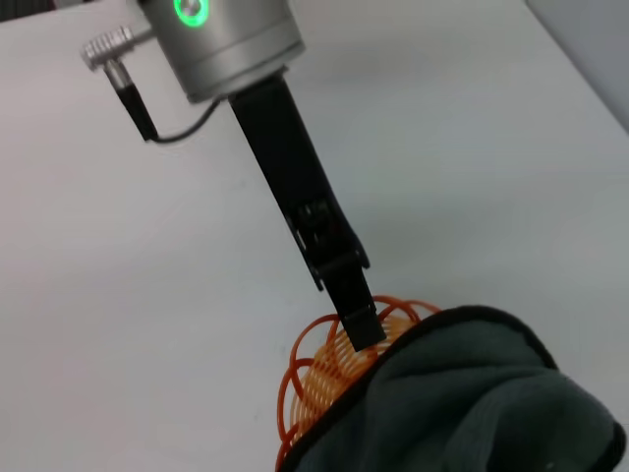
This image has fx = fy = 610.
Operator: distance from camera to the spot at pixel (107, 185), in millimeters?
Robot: 441mm
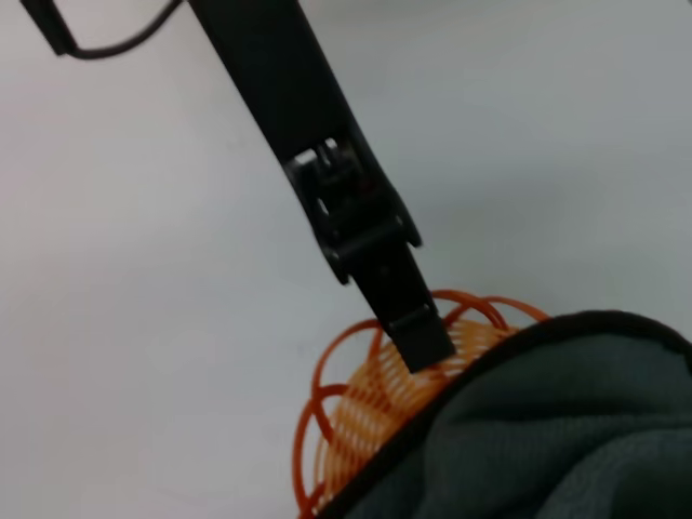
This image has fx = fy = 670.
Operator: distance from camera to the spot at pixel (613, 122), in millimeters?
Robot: 363mm
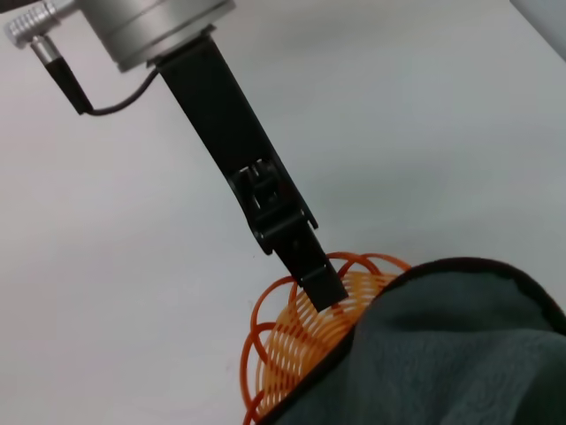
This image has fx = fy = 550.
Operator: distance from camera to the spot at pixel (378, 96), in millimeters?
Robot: 414mm
